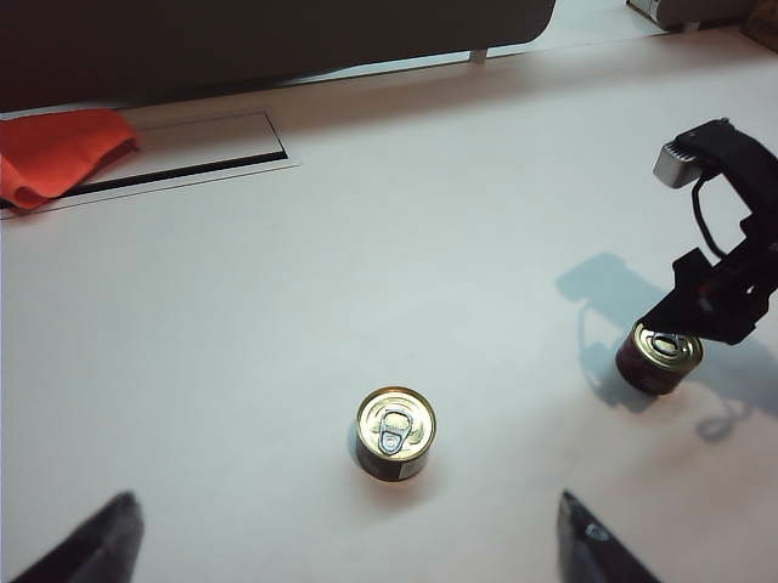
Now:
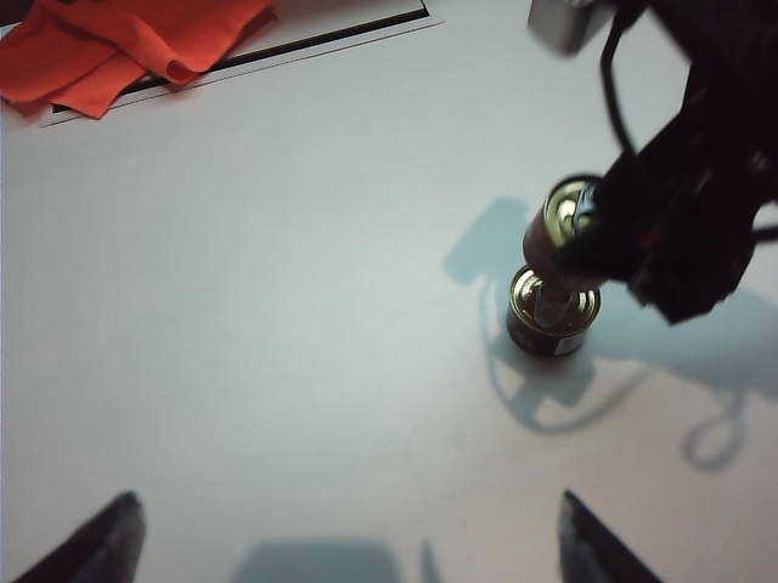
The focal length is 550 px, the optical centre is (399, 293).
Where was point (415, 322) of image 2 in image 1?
[270, 452]
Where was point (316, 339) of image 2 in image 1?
[164, 477]
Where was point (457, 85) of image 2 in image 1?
[314, 221]
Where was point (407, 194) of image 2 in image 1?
[265, 323]
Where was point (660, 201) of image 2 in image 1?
moved
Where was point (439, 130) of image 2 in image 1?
[297, 262]
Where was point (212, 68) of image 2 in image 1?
[65, 194]
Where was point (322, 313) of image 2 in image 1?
[172, 449]
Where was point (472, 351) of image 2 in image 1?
[326, 479]
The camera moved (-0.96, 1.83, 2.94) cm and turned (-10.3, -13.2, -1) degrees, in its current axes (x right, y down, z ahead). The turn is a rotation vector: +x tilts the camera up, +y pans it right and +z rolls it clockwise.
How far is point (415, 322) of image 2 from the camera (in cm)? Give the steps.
In image 1: (270, 452)
Lens distortion: small
Corrected for the turn = (270, 452) rotated by (10.3, 13.2, 1) degrees = (400, 345)
Disparity in y = 345 - 322 = 23 px
Pixels from centre = 345 - 293 = 52 px
Depth = (focal length × move down - pixels from centre × move ahead) / disparity = (550 × 1.83 - 52 × 2.94) / 23 = (1006.5 - 152.88) / 23 = 853.62 / 23 = 37.1 cm
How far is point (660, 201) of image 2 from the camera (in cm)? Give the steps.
In image 1: it moved, so can't triangulate
Depth ≈ 20.6 cm
